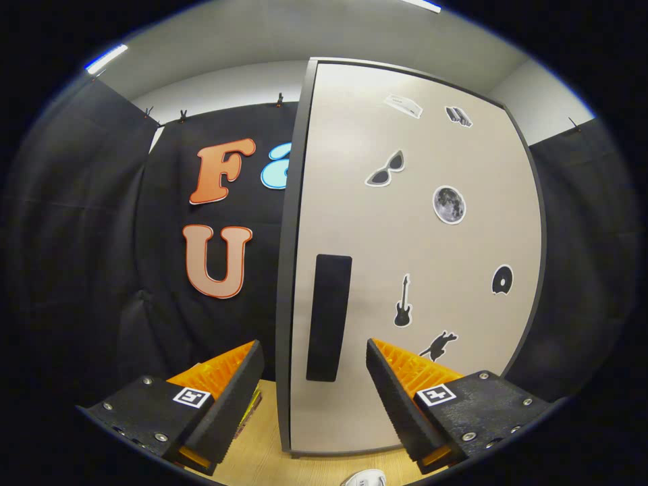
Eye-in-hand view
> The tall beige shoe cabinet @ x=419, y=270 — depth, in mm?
210 millimetres
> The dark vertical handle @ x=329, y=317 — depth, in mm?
197 millimetres
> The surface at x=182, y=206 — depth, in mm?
775 millimetres
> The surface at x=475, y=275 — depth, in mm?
209 millimetres
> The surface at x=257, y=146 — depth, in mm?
790 millimetres
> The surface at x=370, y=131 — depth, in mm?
220 millimetres
